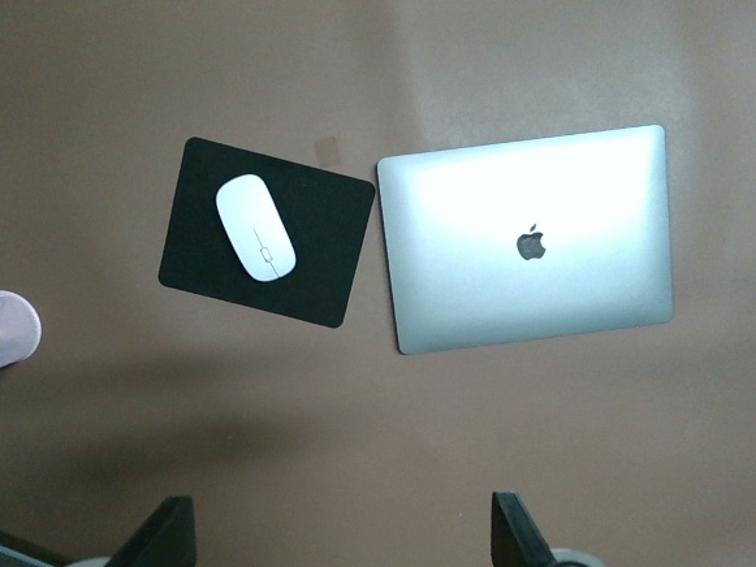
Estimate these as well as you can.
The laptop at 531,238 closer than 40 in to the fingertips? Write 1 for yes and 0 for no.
1
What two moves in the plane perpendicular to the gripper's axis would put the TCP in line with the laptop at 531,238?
6.8 in right and 4.4 in up
